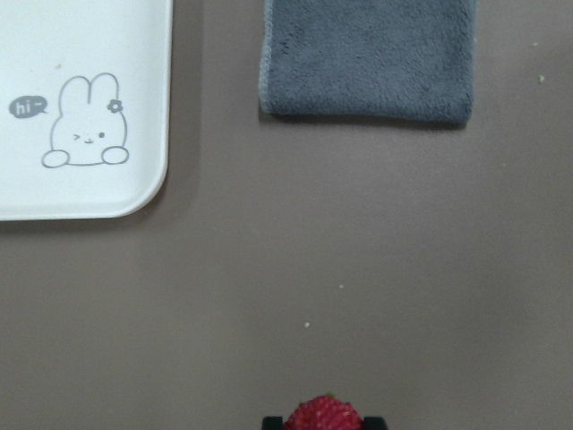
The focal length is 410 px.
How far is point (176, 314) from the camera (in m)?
0.245
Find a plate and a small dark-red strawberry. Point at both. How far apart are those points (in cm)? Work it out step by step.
Plate: at (86, 64), depth ≈ 28.0 cm
Small dark-red strawberry: at (323, 412), depth ≈ 14.4 cm
Difference in the image plane ≈ 22.6 cm
Depth difference = 28.0 - 14.4 = 13.6 cm
Straight-line distance = √(difference in the image plane² + depth difference²) = √(22.6² + 13.6²) = 26.4 cm
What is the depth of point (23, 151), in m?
0.275
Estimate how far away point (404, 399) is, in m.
0.220
